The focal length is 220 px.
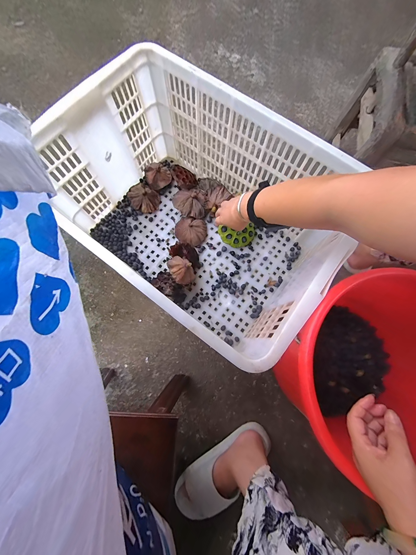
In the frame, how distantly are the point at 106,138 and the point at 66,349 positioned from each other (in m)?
0.571

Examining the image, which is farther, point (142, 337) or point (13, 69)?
point (13, 69)

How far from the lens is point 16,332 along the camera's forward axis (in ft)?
0.307

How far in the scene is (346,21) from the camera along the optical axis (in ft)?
3.055

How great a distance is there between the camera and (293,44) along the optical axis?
2.931ft

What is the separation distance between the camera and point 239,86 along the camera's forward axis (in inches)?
33.55

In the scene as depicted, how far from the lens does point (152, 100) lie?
568 mm

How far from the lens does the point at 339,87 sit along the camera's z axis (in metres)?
0.849

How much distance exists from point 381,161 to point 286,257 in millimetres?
295

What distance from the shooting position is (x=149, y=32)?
90.7 cm

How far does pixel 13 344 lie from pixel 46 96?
1.132 m

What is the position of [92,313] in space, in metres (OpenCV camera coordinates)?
(-0.322, 0.100, 0.612)

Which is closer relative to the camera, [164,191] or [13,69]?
[164,191]

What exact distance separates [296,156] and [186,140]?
0.329 m

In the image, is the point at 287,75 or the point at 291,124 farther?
the point at 287,75

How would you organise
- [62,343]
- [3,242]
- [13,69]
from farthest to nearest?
[13,69] > [62,343] > [3,242]

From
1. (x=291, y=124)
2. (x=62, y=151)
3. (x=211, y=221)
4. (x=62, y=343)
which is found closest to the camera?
(x=62, y=343)

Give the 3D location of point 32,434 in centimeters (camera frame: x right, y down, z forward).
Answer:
(-7.3, 6.5, 9.1)

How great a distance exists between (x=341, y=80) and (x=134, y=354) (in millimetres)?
1245

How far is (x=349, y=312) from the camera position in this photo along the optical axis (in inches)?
20.59

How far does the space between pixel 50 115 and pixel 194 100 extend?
298mm

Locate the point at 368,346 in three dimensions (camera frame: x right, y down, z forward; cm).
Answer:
(37.3, 16.0, 51.1)

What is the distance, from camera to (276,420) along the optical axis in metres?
0.560
